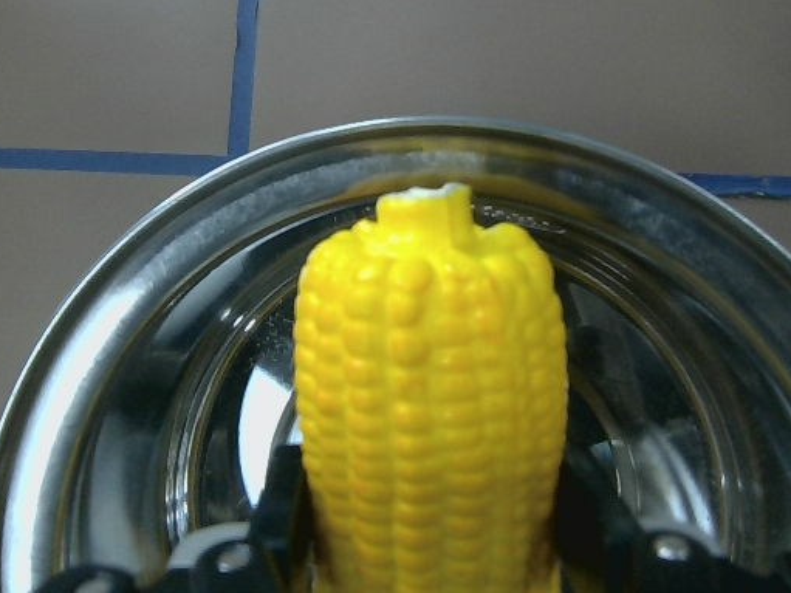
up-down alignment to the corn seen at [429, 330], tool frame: Up 1.6in
